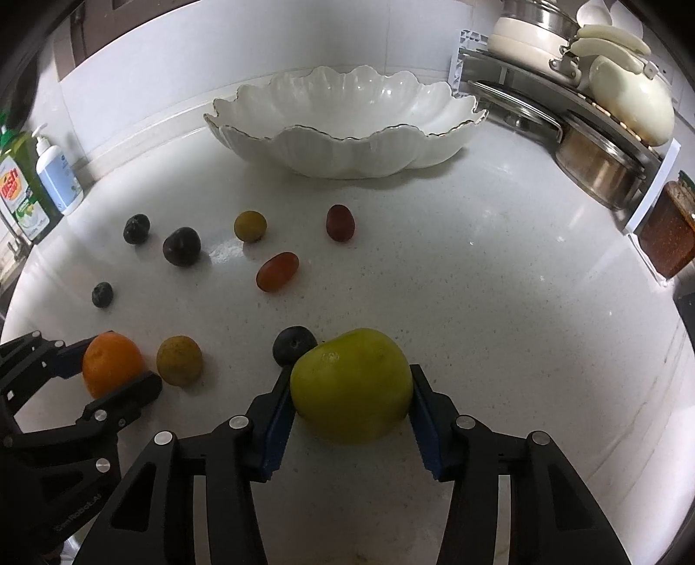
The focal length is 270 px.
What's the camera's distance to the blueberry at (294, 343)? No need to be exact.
Approx. 0.12 m

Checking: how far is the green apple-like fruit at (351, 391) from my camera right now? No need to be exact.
Approx. 0.08 m

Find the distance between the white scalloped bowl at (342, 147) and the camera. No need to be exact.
Approx. 0.15 m

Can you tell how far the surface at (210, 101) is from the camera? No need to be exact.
Approx. 0.30 m

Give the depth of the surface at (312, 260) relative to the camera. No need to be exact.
Approx. 0.17 m

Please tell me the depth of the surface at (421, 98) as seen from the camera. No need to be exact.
Approx. 0.27 m

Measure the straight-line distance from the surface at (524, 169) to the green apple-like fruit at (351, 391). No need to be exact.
Approx. 0.34 m

